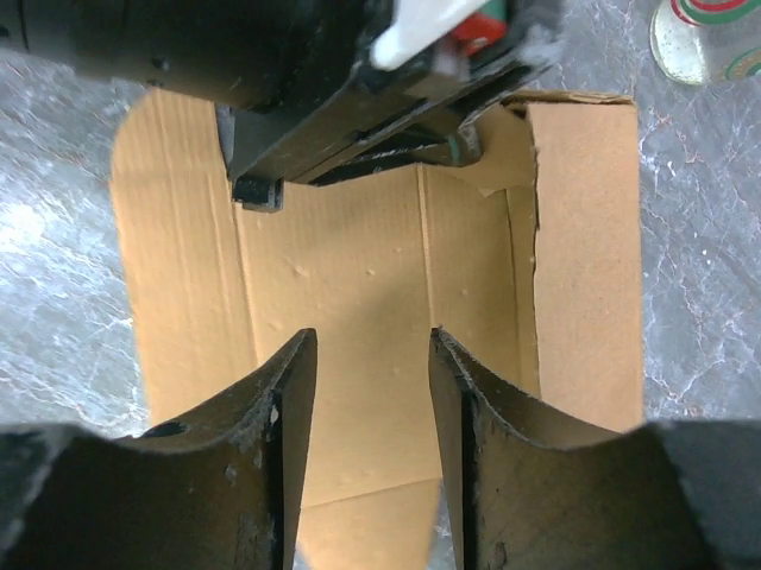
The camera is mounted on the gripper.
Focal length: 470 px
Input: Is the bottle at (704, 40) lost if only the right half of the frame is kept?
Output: no
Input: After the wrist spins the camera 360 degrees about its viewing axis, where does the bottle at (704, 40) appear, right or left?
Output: right
